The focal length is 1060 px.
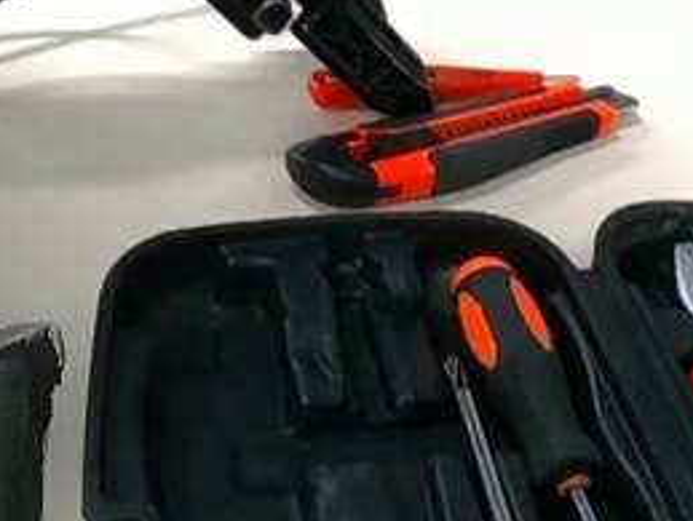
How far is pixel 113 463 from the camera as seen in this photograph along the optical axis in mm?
248

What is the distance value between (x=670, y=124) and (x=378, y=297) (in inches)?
7.16

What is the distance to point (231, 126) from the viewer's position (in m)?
0.400

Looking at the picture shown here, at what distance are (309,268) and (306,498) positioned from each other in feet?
0.257

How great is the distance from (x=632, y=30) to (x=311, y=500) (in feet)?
1.068

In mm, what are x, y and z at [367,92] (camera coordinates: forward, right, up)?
(414, 8, 65)

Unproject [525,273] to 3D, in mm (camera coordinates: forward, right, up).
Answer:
(325, 54, -4)

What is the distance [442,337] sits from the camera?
305 mm

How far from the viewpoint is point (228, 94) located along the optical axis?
420mm

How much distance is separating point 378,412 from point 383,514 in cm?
4.3

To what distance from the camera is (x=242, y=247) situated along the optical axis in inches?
12.52

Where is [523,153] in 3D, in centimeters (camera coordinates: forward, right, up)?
(39.9, 6.5, 3.9)

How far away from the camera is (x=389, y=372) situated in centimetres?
29.3

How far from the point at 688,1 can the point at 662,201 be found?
21.5 centimetres

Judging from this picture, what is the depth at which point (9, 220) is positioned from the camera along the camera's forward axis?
0.343 meters

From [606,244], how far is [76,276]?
16.4 centimetres

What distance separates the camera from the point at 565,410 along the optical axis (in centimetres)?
27.7

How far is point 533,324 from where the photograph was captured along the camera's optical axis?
29.9 cm
